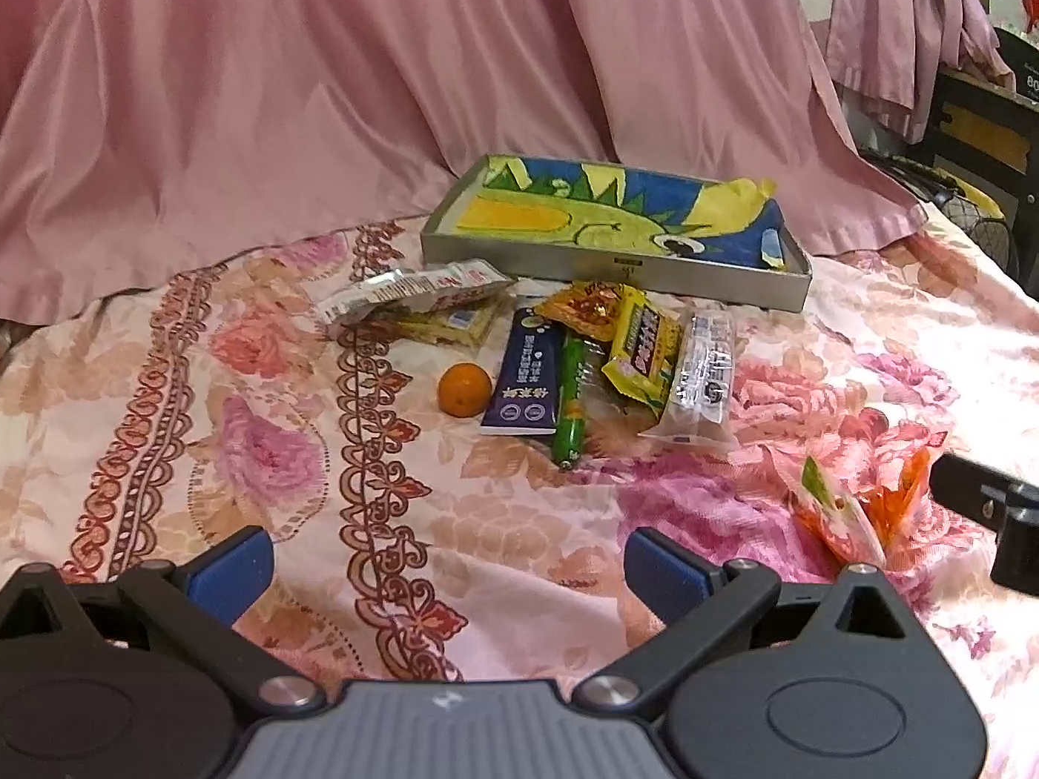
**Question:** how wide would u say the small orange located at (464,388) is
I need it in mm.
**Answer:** 35 mm

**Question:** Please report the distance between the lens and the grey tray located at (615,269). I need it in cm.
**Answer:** 43.4 cm

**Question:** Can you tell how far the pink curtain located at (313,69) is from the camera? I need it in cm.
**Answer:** 59.0 cm

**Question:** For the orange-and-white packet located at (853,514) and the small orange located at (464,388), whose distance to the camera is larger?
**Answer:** the small orange

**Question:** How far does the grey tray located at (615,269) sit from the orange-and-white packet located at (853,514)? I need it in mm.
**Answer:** 279 mm

